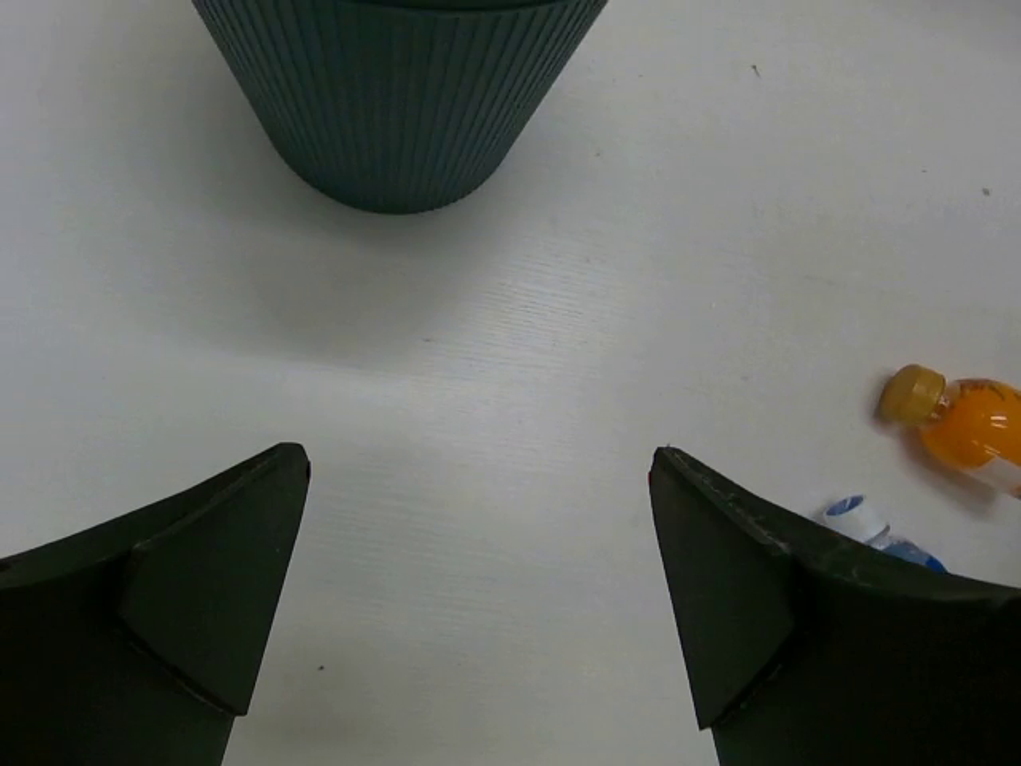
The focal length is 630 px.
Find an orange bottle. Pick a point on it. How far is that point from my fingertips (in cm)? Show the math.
Where the fingertips would meet: at (475, 459), depth ≈ 14.9 cm
Orange bottle: at (965, 418), depth ≈ 39.7 cm
Forward = object depth − fingertip depth = 39.7 − 14.9 = 24.8 cm
Right of the fingertips ≈ 30.5 cm
Down from the fingertips ≈ 0.2 cm
Straight-line distance = √(forward² + right² + down²) = √(24.8² + 30.5² + 0.2²) = 39.3 cm
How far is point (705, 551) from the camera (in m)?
0.11
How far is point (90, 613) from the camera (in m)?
0.07
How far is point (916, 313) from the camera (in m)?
0.45
